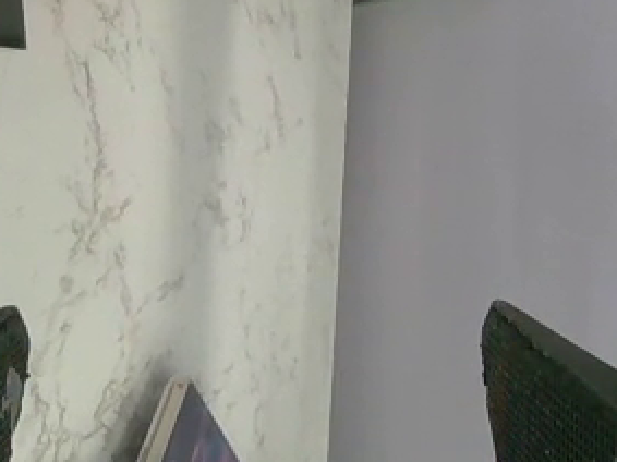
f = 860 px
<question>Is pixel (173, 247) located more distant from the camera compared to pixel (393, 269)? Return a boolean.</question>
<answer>false</answer>
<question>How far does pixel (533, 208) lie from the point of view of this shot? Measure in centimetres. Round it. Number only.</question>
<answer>94</answer>
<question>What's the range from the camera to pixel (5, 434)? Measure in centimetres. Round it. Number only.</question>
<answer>14</answer>
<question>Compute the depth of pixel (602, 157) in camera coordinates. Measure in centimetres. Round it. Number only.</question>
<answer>92</answer>
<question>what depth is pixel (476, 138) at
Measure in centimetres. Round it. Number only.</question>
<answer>98</answer>
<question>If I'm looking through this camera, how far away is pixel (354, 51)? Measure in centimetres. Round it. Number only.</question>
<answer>105</answer>
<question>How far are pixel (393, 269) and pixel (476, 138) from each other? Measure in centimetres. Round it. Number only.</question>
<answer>18</answer>
